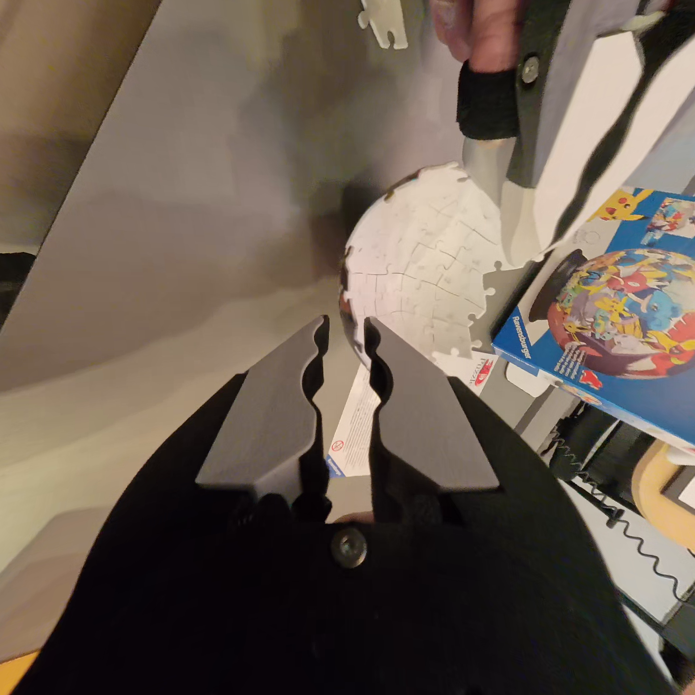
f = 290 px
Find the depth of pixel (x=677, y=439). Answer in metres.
0.23 m

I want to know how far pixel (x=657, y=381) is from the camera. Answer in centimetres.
24 cm

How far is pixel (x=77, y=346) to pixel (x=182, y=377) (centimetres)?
5 cm

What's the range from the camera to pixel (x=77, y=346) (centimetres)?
14 cm

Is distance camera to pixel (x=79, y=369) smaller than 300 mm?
Yep

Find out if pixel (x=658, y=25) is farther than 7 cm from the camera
Yep

